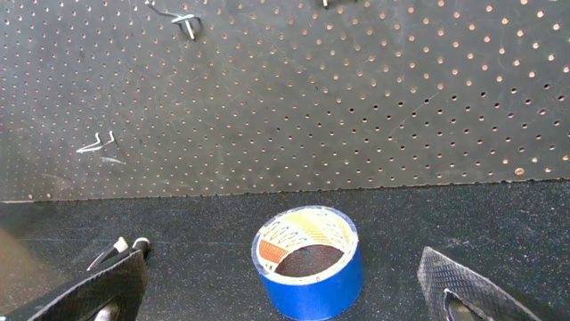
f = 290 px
[INFO] the blue tape roll located at x=307, y=259 side relative to gripper (left/right): Right.
[INFO] forward reach from the fingertips to the blue tape roll located at x=307, y=259: 139 millimeters.
